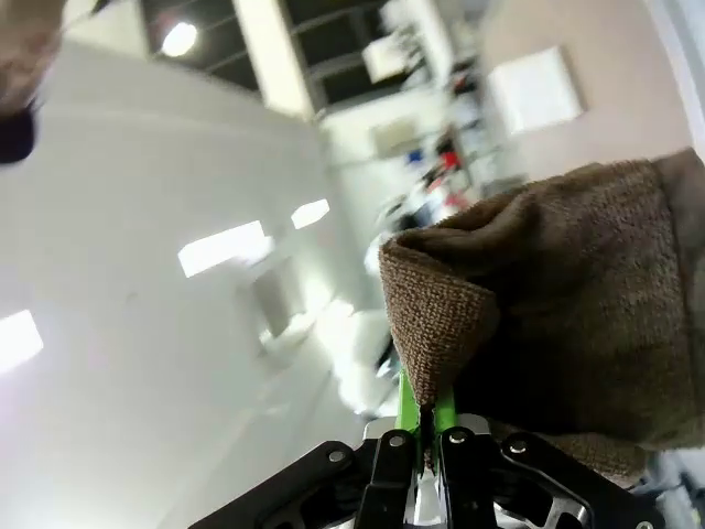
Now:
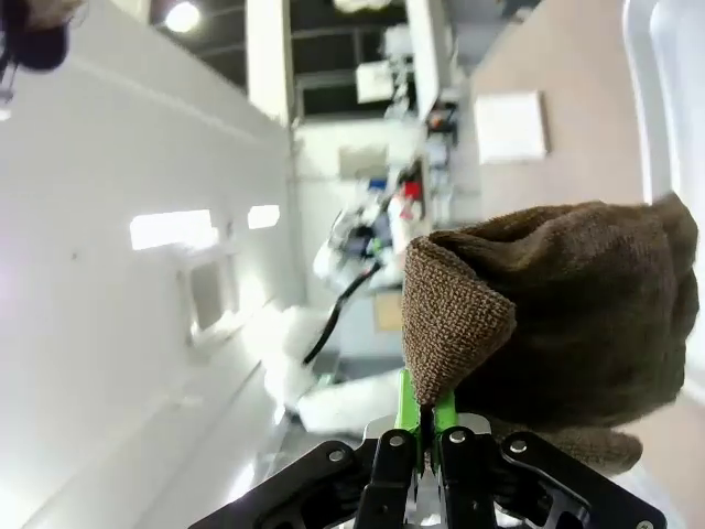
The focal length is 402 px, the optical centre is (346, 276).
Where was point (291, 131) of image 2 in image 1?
[316, 124]
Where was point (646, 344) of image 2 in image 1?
moved
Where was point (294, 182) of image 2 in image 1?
[333, 172]
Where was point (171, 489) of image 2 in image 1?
hidden
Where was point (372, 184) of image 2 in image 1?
[412, 158]
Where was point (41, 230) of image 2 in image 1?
[92, 282]
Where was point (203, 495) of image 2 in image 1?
hidden
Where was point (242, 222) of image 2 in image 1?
[290, 224]
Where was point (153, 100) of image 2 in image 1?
[173, 129]
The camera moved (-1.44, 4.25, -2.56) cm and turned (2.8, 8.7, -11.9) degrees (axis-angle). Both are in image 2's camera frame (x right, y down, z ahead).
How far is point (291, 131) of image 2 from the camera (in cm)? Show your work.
In image 1: (316, 124)
Lens distortion: too large to triangulate
Depth by eye ~ 590.3 cm
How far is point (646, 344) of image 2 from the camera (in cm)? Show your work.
In image 1: it moved, so can't triangulate
Depth by eye ~ 12.9 cm
